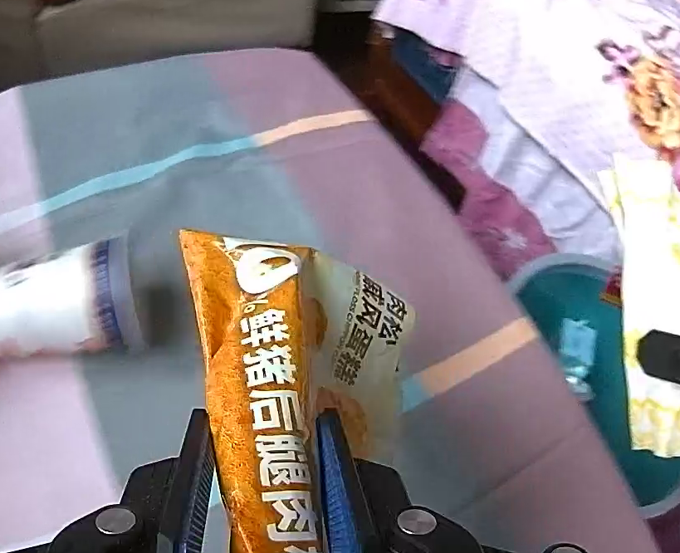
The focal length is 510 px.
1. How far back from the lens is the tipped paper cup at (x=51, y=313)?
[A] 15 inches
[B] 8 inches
[B] 8 inches
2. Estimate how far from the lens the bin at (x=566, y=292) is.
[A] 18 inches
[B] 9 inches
[A] 18 inches
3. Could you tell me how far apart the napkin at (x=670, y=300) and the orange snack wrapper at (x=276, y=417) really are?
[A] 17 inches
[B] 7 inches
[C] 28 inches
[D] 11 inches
[B] 7 inches
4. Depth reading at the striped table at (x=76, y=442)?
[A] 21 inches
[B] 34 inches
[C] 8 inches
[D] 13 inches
[C] 8 inches
